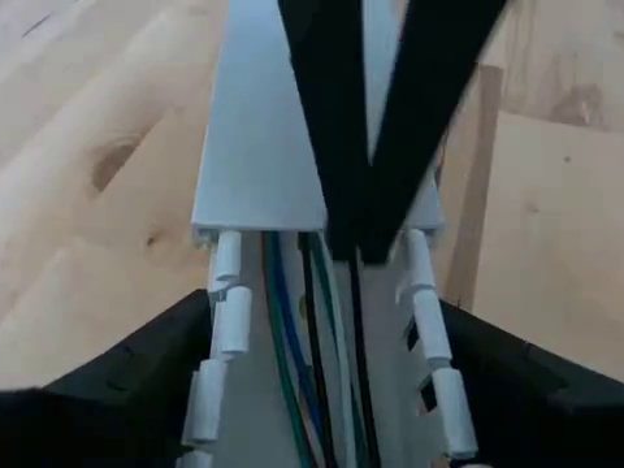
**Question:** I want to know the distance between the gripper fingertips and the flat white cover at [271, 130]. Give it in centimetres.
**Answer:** 4.7 cm

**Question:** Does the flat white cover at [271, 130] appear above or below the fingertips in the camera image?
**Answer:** above

